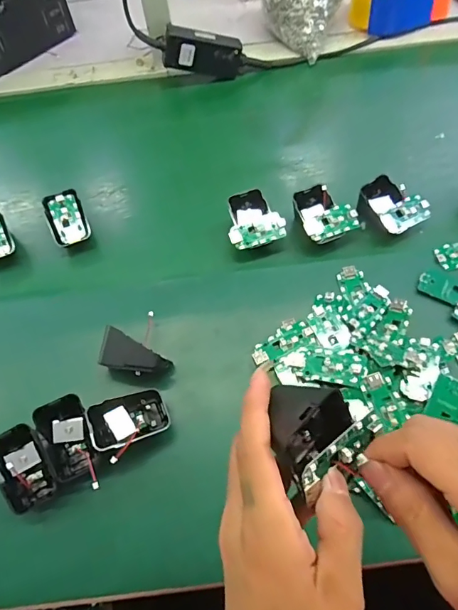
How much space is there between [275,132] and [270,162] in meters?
0.05

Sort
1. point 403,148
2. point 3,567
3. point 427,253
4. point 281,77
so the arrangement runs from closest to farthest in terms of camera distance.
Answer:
point 3,567 → point 427,253 → point 403,148 → point 281,77

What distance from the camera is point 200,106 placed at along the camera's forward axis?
723 mm

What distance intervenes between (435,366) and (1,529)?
1.384 feet

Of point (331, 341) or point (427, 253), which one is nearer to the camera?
point (331, 341)

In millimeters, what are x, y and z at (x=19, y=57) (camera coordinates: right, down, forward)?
(-351, -416, 739)

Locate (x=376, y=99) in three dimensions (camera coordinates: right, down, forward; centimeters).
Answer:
(21.6, -30.0, 64.4)

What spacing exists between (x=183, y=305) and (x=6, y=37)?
1.901 ft

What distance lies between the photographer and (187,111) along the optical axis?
724 mm

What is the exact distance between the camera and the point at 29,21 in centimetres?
72.7

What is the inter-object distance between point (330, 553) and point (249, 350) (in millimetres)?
258

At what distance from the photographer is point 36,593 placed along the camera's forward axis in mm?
365

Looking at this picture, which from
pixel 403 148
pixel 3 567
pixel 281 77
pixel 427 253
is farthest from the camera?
pixel 281 77

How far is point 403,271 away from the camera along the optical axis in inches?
19.06

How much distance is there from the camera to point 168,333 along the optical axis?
0.47 metres

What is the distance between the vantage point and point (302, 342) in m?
0.44

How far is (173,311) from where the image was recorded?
0.48 metres

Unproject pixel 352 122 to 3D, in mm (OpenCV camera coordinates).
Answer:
(186, -276, 666)

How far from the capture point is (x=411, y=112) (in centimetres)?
62.3

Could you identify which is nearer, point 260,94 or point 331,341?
point 331,341

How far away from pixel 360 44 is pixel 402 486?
0.76 meters

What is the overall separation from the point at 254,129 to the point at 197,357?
1.445ft

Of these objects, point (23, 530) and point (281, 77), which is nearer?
point (23, 530)
